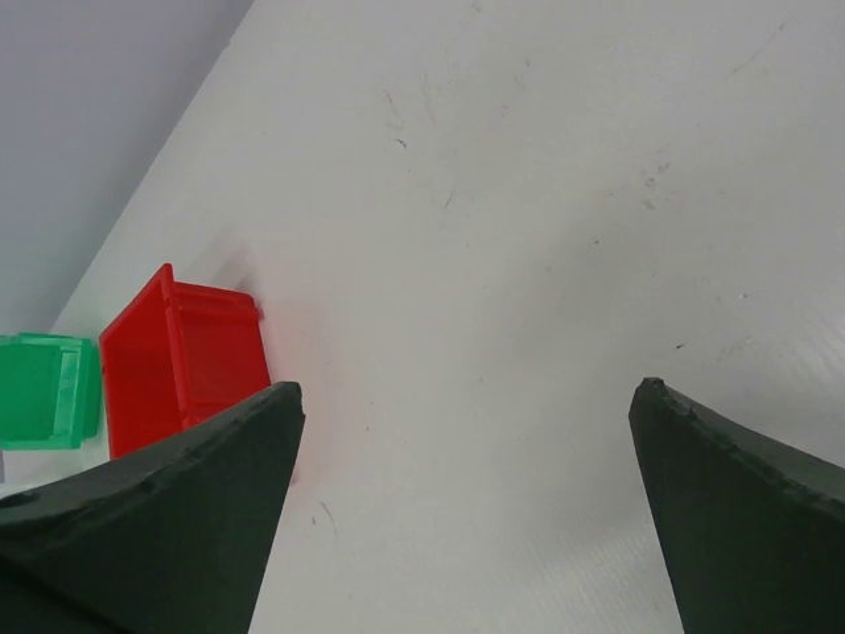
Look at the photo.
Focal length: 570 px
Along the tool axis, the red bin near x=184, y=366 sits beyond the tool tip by 13.9 cm.
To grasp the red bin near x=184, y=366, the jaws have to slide left.
